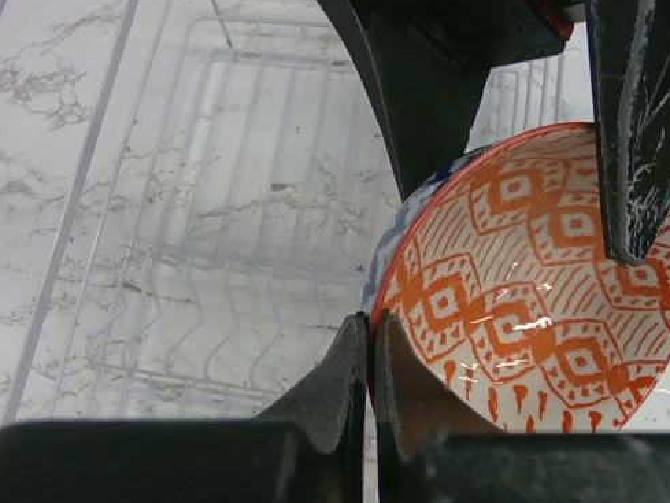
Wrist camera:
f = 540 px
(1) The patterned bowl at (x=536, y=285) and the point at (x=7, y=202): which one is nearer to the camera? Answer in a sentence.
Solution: Depth-wise, of the patterned bowl at (x=536, y=285) and the point at (x=7, y=202), the nearer is the patterned bowl at (x=536, y=285).
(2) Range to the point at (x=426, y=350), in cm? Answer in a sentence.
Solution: The distance from the camera to the point at (x=426, y=350) is 17.7 cm.
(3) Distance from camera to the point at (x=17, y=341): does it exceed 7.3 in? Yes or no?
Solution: Yes.
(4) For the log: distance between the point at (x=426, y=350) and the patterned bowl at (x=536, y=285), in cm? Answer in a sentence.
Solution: The point at (x=426, y=350) and the patterned bowl at (x=536, y=285) sit about 5.0 cm from each other.
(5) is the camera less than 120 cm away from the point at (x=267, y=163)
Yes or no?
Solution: Yes.
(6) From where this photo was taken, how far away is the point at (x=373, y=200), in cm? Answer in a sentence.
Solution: From the viewpoint of this photo, the point at (x=373, y=200) is 45.1 cm away.
